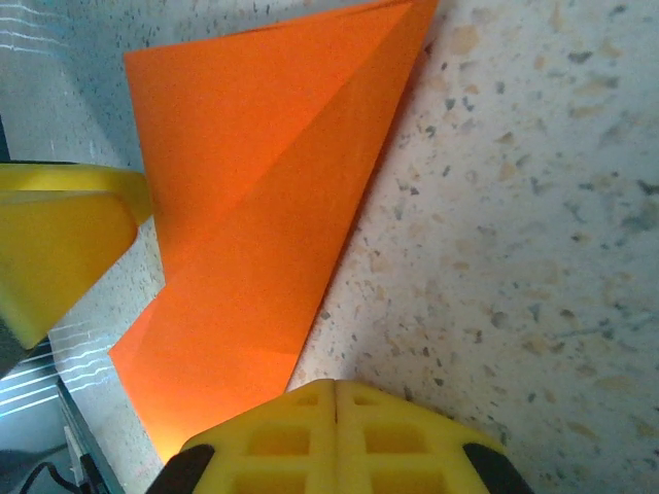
> What is the distance between the camera and point (22, 345)?
Options: 9 cm | 14 cm
9 cm
> point (625, 381) further than 10 cm from cam
Options: No | Yes
No
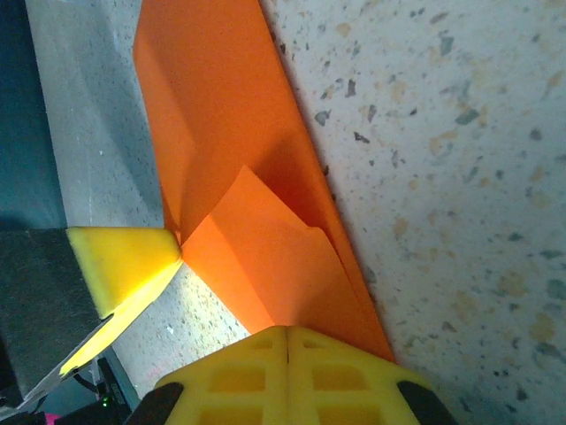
> What is the distance between the camera and point (27, 84)?
Options: 56 cm | 34 cm
56 cm
> point (390, 224) further than 5.3 cm from cam
Options: Yes | No
Yes
